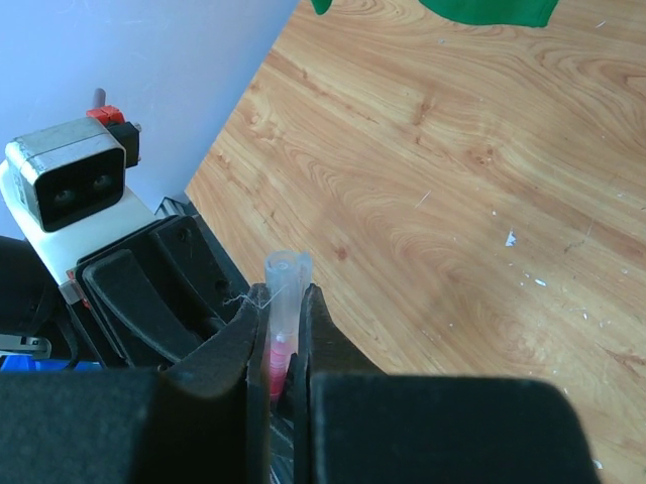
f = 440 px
For the spot at (605, 446) and the spot at (245, 51), which is farther from the camera?
=> spot at (245, 51)
depth from camera for the spot at (227, 250)
I need it in cm. Number only.
=> 59.7
How far does the spot at (264, 73) lie from the point of view of this shot in cm? Number only.
=> 65.0
Let me know whether the spot at (616, 292) is farther from the camera than 20 centimetres.
=> Yes.
Find the real distance, not the image one, between the spot at (264, 73) and the spot at (605, 446). I need it in cm. Number only.
=> 59.7
The spot at (227, 250) and the spot at (553, 99): distance in cm? Number only.
=> 41.9
